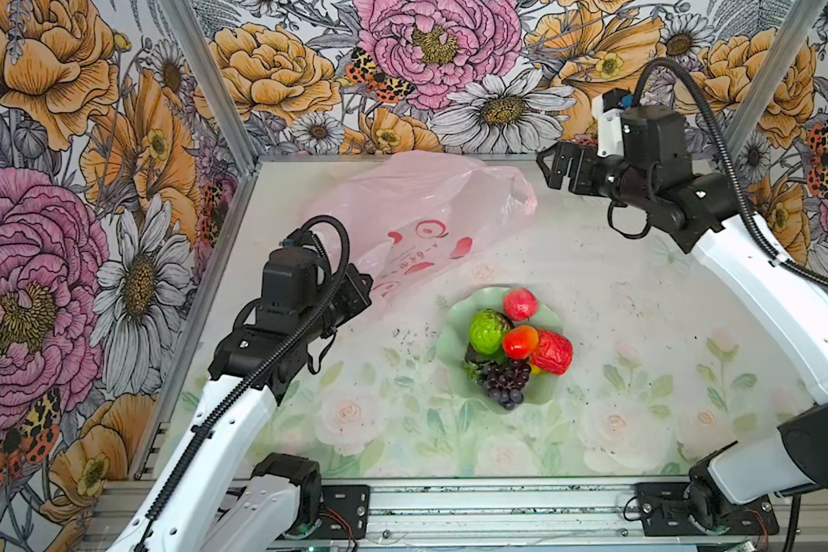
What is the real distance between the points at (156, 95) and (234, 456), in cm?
72.0
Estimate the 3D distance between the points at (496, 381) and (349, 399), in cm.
26.2
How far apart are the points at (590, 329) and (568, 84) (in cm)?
54.1
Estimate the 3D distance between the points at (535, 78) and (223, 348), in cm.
83.7
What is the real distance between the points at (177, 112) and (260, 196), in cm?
28.9
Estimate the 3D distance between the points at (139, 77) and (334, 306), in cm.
57.4
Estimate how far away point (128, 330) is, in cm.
83.7
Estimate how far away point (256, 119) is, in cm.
120.1
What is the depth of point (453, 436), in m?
0.829
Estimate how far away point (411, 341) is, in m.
0.934
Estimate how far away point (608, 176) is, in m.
0.648
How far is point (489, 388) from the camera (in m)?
0.789
